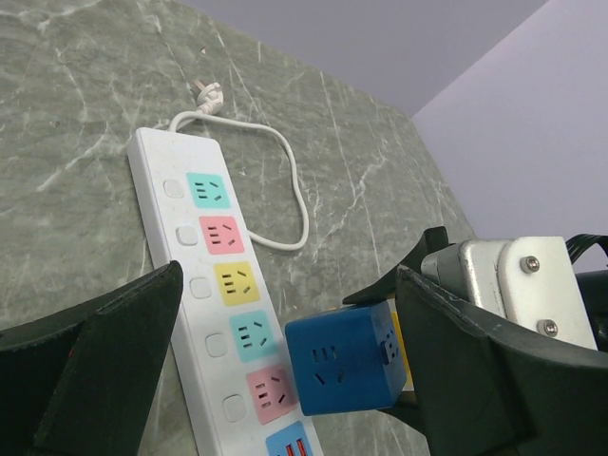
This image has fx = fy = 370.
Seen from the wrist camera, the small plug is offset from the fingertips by 4.1 inches left.
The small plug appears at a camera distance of 15.9 inches.
